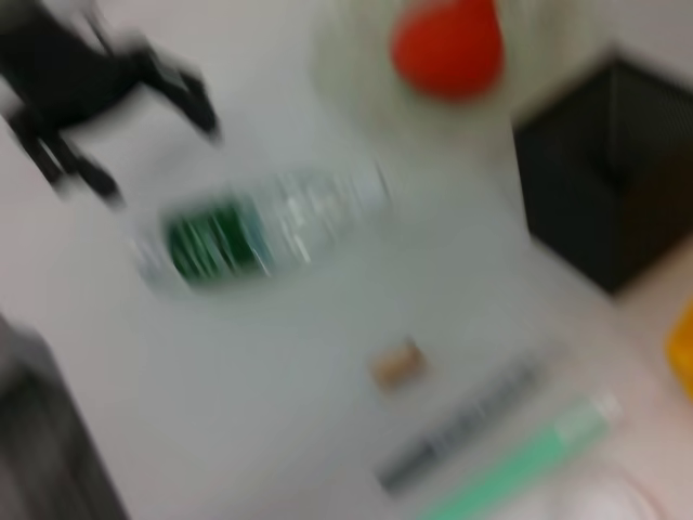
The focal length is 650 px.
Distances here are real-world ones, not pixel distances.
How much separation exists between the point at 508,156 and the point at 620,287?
12.0cm

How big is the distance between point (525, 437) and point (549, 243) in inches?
4.56

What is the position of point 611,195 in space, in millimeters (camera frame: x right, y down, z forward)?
(123, -32, 316)

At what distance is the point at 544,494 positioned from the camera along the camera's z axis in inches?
13.35

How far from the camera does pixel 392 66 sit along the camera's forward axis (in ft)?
1.730

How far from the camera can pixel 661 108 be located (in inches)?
14.22

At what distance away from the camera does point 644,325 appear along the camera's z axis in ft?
1.173

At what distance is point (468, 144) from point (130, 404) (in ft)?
0.949

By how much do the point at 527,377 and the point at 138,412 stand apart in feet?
0.810

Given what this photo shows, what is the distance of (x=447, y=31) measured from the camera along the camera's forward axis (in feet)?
1.656

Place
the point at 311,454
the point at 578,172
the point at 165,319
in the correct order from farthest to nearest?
1. the point at 165,319
2. the point at 311,454
3. the point at 578,172

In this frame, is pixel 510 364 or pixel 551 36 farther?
pixel 551 36

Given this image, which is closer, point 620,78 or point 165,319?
point 620,78

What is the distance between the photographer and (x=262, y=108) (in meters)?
0.551

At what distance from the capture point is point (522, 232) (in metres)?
0.411

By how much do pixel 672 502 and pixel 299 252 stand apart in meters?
0.266

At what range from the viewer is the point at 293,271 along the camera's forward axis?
45.1 centimetres

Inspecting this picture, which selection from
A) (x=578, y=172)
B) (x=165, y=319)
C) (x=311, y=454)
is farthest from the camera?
(x=165, y=319)

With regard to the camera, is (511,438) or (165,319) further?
(165,319)

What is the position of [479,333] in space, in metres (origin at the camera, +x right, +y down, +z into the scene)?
(0.073, 0.042, 0.381)

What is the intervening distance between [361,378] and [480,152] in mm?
180

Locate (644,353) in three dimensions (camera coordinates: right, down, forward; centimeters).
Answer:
(15.4, 4.9, 34.9)

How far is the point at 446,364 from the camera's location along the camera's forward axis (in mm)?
377
